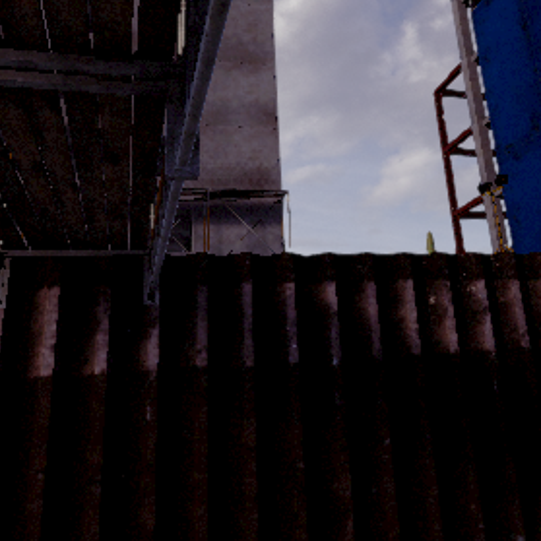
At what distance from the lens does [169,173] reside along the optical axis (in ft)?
9.91

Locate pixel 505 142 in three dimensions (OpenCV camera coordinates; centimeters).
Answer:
(1064, -586, 2653)

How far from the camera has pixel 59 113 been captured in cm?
361

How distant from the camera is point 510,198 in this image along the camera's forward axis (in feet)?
86.6

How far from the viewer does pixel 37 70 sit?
307 cm

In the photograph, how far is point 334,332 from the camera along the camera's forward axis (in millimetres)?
7302

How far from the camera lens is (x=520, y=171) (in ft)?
83.8

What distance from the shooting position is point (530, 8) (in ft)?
79.0

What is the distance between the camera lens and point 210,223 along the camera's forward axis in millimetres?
31985

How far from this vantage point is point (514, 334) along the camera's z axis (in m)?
7.83
